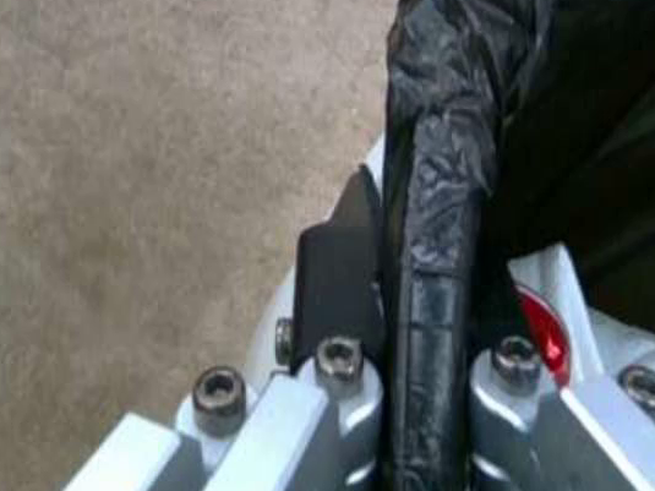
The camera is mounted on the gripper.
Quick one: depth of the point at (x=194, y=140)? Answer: 502 mm
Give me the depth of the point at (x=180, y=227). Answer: 472 mm
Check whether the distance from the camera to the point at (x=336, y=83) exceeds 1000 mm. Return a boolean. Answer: False
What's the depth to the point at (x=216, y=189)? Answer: 490 mm
